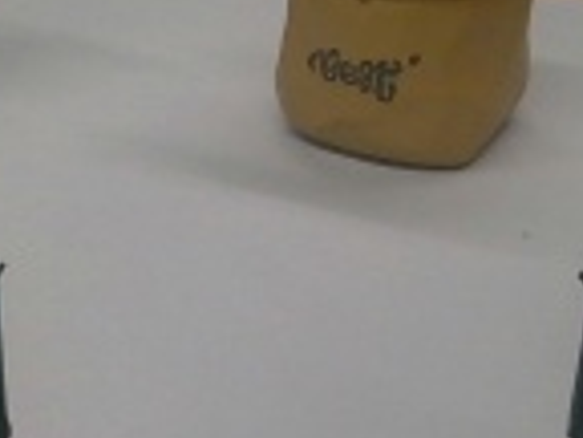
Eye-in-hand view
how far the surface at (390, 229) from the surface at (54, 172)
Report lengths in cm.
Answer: 12.2 cm
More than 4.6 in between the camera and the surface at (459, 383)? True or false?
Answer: true
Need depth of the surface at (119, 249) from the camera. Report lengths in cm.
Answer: 26.8 cm
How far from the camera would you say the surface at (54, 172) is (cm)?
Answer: 30.9 cm
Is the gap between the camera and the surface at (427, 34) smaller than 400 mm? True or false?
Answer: true
